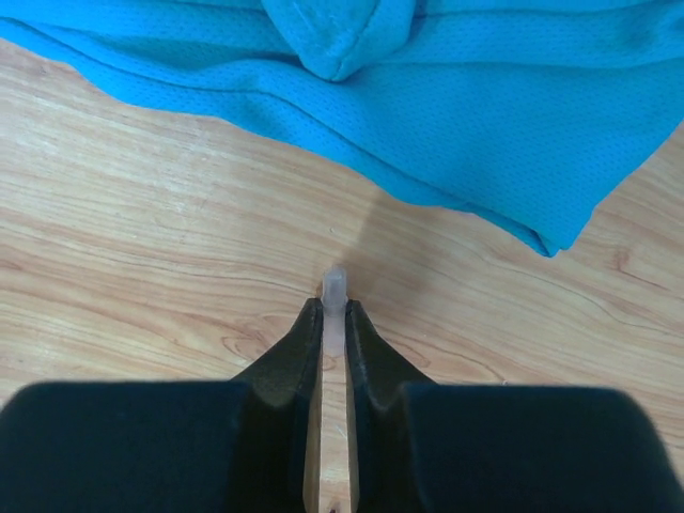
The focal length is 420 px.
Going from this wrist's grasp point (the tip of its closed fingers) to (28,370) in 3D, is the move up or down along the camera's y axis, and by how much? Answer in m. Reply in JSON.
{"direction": "down", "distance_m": 0.032}

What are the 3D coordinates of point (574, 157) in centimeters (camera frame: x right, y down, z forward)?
(5.0, -2.1, 8.8)

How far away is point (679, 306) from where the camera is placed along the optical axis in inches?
5.73

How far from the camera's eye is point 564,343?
15.6cm

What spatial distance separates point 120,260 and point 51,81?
61 millimetres

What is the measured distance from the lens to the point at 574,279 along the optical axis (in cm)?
14.3

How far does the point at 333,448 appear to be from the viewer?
7.62 inches

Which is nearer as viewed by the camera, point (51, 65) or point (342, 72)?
point (342, 72)

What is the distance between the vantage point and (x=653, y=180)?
125 mm

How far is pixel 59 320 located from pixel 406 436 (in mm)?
176

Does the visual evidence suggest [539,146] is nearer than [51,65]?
Yes

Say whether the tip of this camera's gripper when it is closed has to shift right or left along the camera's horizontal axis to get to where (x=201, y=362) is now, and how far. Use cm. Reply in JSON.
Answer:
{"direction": "left", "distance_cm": 5.1}

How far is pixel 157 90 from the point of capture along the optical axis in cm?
9.1

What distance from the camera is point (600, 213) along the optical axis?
0.131m

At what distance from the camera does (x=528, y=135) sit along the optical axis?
0.088 m

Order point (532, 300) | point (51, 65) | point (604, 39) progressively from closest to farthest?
point (604, 39) < point (51, 65) < point (532, 300)

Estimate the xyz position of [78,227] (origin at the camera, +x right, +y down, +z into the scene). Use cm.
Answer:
(-9.1, -0.9, 14.4)

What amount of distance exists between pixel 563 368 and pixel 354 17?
14.9cm

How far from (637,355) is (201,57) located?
17.9 centimetres

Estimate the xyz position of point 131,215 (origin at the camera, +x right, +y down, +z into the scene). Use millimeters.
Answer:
(-71, -13, 141)

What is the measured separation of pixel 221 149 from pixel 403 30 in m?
0.068

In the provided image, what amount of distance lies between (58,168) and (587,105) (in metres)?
0.152

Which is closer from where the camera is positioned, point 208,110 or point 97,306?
point 208,110

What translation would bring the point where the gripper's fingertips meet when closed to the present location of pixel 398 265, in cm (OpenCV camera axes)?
(2.7, -1.6, -0.5)

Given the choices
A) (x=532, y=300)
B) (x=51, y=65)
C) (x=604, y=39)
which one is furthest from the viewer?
(x=532, y=300)

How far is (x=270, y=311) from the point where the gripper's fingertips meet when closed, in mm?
21

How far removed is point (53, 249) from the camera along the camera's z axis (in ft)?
0.490
